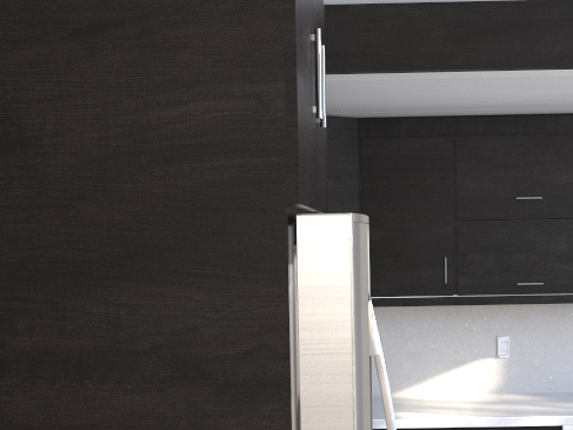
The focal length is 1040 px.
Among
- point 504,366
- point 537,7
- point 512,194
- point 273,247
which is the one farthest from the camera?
point 504,366

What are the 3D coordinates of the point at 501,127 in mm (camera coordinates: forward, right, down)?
(4979, 1034, -418)

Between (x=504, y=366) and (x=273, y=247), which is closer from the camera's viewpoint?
(x=273, y=247)

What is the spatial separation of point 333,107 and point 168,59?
3.52 m

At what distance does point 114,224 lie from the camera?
44.7 inches

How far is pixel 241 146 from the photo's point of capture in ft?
3.70

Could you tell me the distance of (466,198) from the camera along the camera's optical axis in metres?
4.99

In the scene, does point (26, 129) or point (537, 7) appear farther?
point (537, 7)

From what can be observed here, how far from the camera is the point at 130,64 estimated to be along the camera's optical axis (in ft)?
3.73

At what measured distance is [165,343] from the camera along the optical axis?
44.5 inches

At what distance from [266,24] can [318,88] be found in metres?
0.34

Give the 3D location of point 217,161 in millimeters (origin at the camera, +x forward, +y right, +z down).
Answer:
(1129, -74, -56)

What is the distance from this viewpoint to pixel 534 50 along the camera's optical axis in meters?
2.98

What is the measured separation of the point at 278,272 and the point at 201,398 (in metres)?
0.16

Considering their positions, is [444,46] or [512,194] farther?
[512,194]

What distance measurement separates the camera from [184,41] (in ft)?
3.72

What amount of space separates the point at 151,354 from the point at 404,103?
11.4ft

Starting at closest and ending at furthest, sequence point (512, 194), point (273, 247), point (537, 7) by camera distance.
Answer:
point (273, 247) < point (537, 7) < point (512, 194)

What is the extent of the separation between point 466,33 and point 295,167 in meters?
1.99

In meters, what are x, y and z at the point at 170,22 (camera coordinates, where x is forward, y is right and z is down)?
(1.13, -0.12, -0.20)

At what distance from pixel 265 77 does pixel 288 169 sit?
0.33ft

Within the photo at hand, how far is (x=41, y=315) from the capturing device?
1141mm

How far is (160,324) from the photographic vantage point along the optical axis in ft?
3.71
